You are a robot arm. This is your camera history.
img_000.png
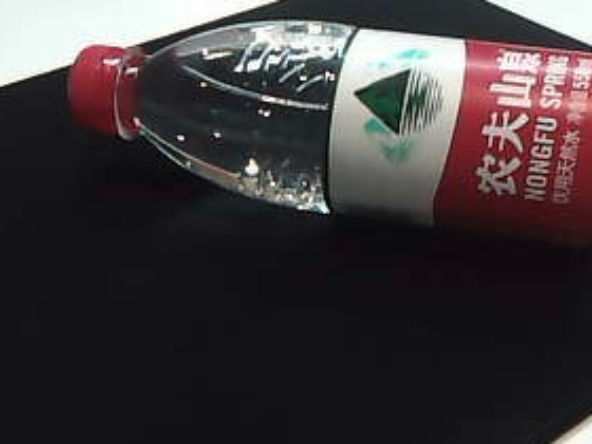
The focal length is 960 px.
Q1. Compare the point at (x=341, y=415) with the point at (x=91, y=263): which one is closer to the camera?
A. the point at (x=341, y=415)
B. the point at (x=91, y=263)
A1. A.

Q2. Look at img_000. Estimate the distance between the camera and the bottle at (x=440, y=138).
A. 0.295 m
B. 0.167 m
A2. A.

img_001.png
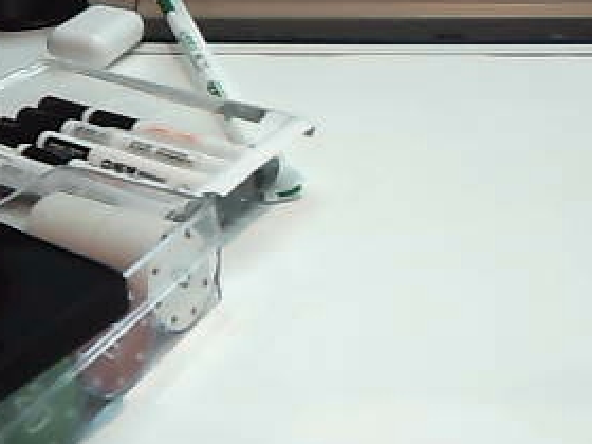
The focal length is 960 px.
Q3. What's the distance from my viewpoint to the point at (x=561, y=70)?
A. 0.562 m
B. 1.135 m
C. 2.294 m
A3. A.

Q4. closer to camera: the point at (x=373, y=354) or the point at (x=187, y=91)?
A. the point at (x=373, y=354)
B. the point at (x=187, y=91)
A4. A.

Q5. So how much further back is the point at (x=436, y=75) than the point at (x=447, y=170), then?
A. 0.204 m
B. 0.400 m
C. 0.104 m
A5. C.

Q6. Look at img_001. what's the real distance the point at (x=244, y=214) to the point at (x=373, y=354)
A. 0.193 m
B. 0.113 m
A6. B.

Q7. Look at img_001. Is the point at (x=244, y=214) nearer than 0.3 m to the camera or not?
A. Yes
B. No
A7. B.

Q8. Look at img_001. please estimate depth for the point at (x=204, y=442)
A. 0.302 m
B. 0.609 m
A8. A.

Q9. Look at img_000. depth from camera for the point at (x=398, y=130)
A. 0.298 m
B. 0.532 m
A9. A.

